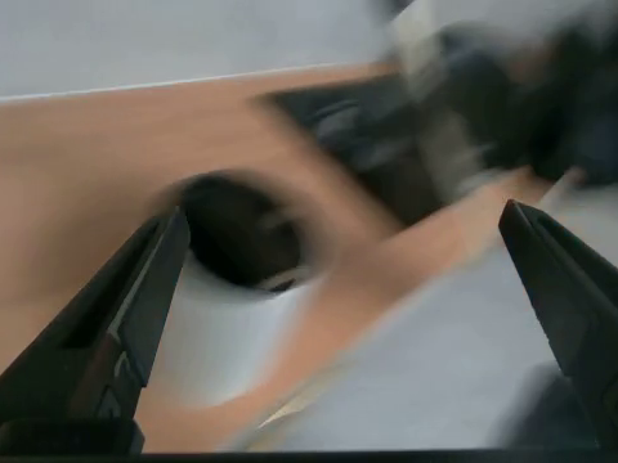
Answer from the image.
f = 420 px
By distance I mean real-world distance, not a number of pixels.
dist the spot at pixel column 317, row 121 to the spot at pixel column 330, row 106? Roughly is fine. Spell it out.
Ten centimetres
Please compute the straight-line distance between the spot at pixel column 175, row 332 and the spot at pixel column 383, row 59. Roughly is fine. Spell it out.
One hundred twenty-one centimetres
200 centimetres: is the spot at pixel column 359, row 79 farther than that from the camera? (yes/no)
No
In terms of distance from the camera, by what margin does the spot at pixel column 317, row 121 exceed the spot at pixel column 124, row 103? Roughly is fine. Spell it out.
Twenty-one centimetres
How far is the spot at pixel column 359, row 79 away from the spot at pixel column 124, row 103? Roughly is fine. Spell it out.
Sixty-eight centimetres
